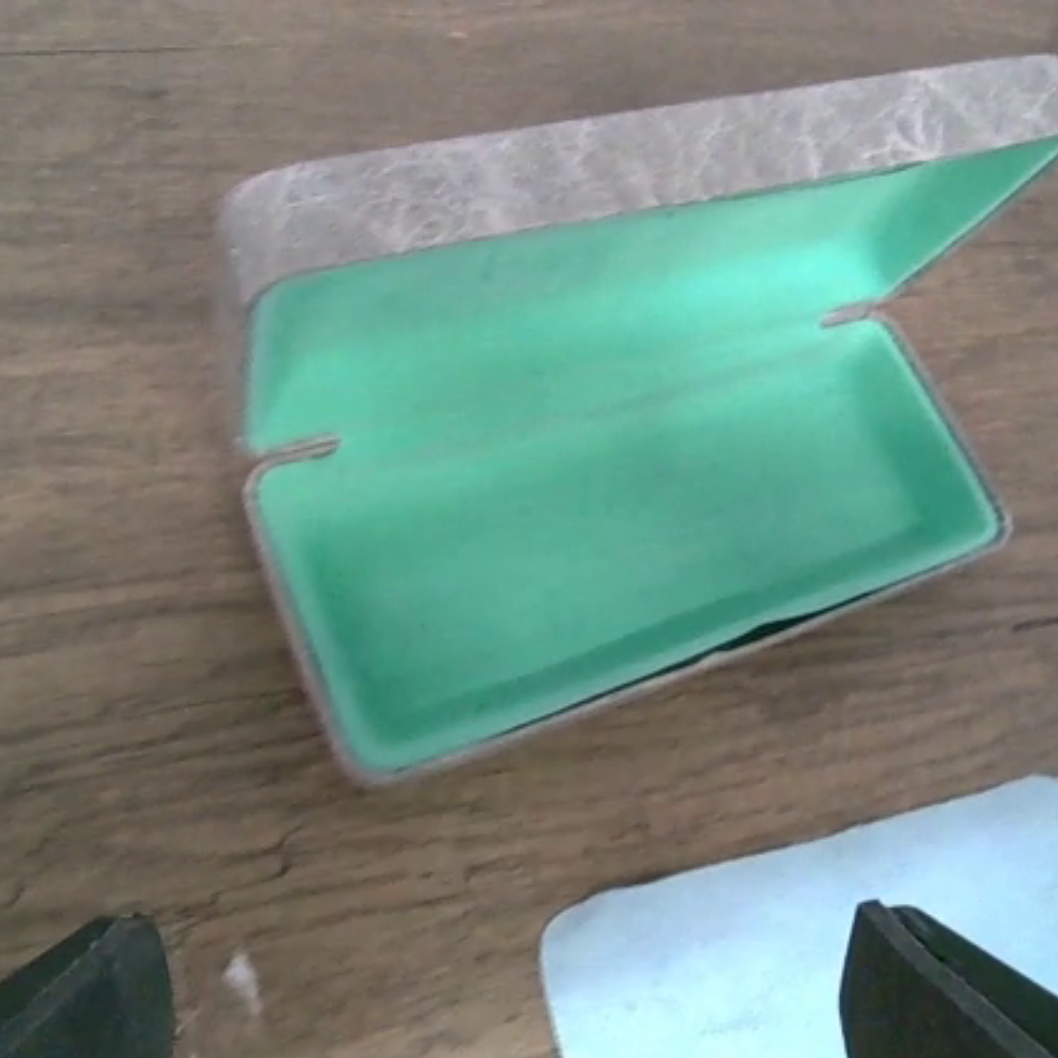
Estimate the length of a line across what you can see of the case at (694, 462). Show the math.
Actual span ≈ 10.2 cm
Opposite edges: (640, 112), (725, 659)
Span in pixels = √((725 − 640)² + (659 − 112)²) = 554 px
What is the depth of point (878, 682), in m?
0.222
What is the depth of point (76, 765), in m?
0.178
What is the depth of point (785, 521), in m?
0.229
